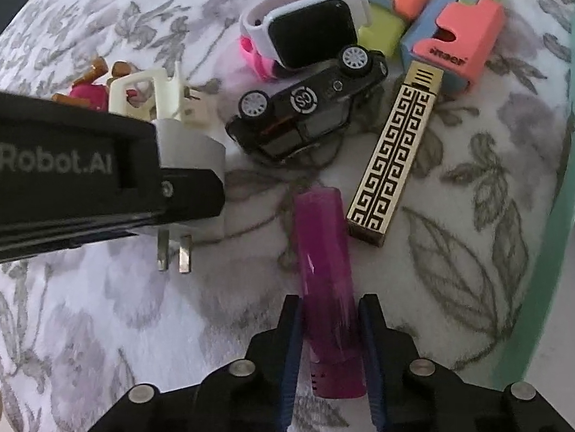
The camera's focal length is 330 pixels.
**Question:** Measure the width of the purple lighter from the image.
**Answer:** The physical width of the purple lighter comes out to 0.7 in.

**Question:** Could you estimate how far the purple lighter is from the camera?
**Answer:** The purple lighter appears at a camera distance of 4.6 in.

